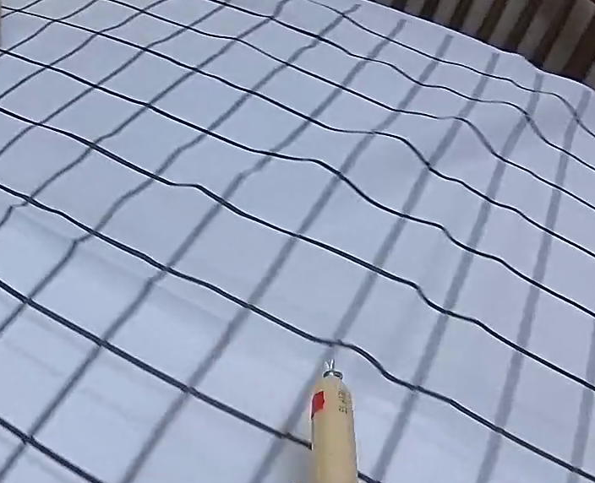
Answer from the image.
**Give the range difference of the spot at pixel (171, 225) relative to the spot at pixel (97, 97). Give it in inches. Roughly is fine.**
Around -2 in

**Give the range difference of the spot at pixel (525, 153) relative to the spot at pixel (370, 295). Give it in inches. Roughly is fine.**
Around 4 in

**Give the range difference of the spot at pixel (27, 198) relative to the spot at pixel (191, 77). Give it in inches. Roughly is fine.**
Around -4 in

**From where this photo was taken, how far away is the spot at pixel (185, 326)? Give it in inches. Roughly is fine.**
Around 9 in

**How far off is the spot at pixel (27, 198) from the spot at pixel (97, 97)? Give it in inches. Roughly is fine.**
Around 3 in

